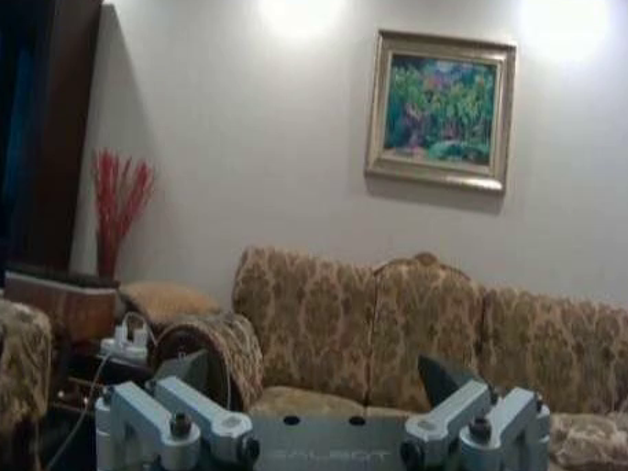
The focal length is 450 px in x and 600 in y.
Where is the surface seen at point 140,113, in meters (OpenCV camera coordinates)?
(-1.143, -0.605, 2.860)

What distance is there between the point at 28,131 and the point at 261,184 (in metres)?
1.38

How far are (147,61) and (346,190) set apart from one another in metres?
1.47

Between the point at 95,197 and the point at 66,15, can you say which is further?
the point at 95,197

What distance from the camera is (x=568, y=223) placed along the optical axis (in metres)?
2.60

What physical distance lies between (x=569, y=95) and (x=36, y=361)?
2822mm

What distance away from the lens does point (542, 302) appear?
7.577 ft

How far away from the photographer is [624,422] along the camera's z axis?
197.5 cm

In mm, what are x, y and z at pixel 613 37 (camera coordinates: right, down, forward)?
(1731, -862, 2634)

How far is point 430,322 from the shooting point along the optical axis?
231.7cm

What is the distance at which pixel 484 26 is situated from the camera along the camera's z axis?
2705 millimetres

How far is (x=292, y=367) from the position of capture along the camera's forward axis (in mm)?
2284

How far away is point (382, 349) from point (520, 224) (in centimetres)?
101.7

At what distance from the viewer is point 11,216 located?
2.46m

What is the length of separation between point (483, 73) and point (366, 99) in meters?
0.69

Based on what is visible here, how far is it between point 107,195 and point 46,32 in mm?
789

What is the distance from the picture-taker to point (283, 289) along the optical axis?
7.830 feet

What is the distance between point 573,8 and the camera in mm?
2664

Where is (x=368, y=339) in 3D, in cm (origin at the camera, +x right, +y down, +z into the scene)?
(27.7, 40.0, 232.8)
